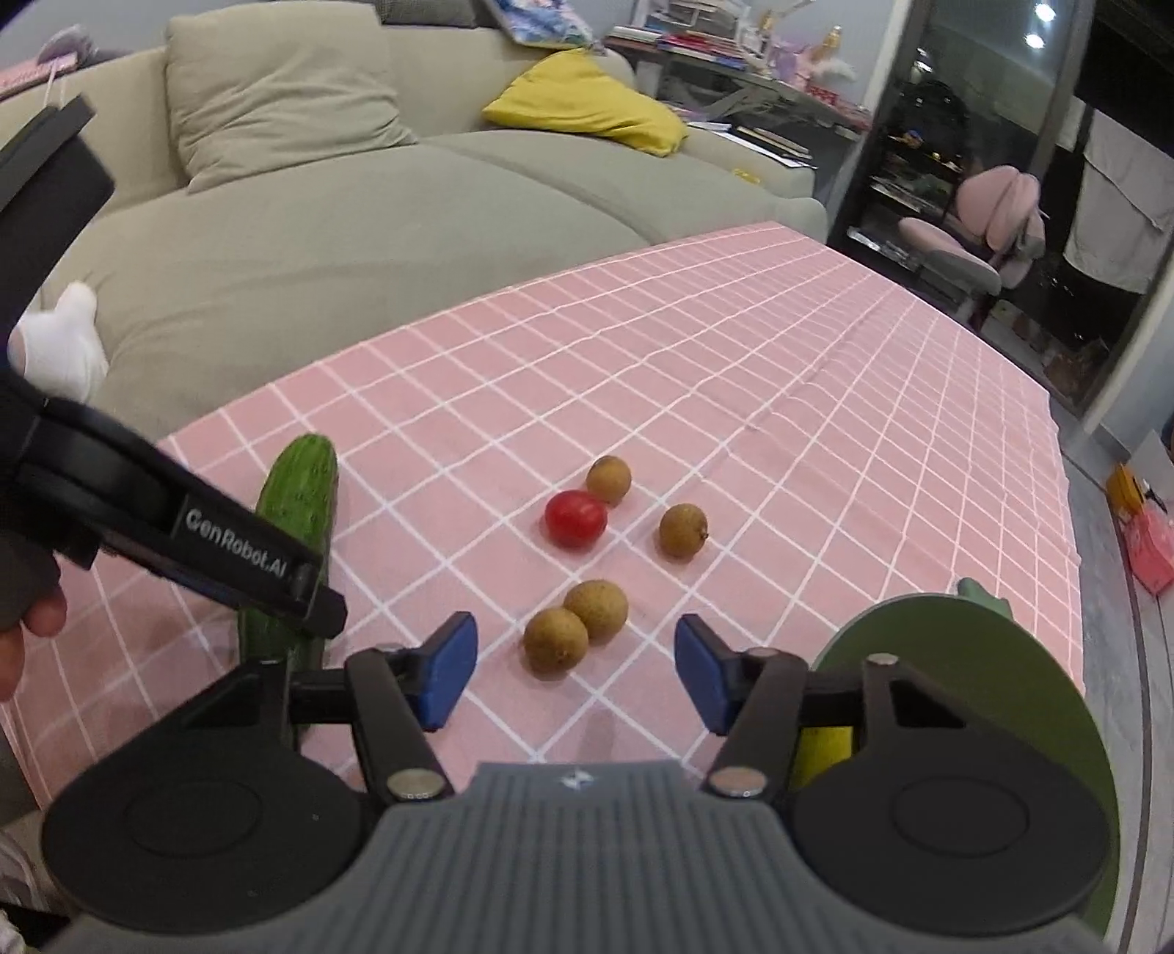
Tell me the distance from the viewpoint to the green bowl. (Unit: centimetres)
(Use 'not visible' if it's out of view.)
18.8 cm.
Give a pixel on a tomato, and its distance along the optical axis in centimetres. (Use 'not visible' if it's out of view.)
(574, 518), 26.0 cm
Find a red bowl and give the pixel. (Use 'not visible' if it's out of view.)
not visible
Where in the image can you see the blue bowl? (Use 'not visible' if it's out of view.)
not visible
